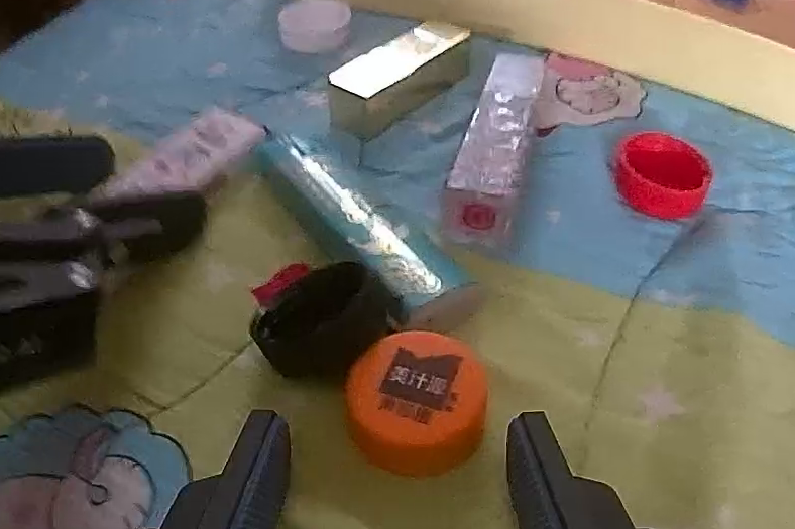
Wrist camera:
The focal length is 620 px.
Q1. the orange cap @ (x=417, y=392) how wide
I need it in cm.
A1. 2.8 cm

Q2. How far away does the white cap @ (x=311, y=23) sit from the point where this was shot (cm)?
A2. 24.2 cm

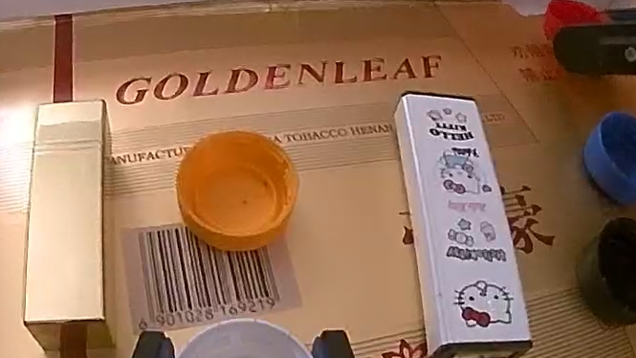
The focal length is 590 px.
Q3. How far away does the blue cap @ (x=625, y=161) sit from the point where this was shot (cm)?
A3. 16.6 cm

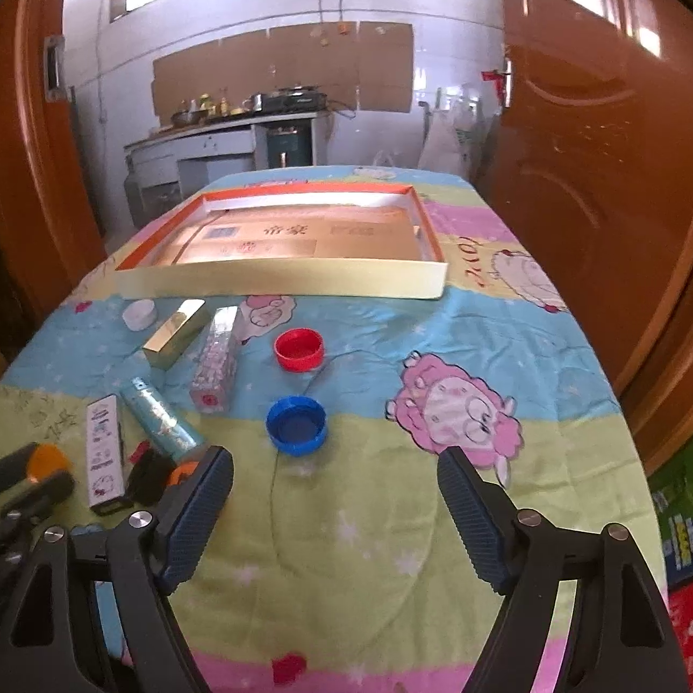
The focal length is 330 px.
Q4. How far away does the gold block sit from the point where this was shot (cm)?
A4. 21.7 cm

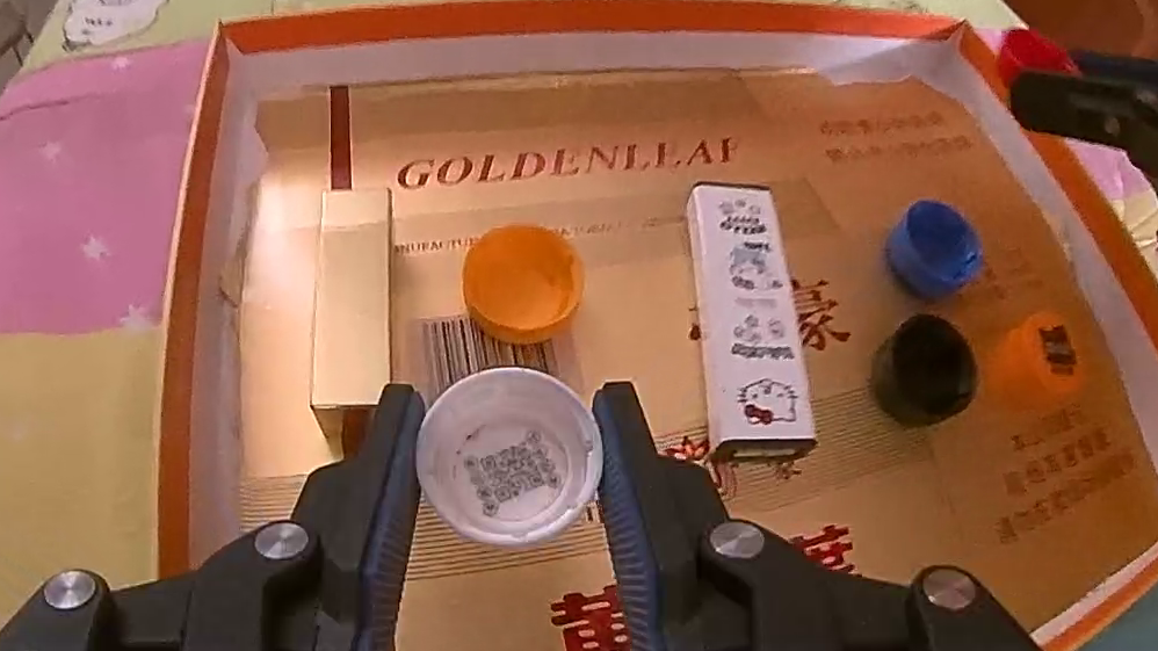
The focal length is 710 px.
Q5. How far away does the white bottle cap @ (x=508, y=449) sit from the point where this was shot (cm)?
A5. 11.2 cm

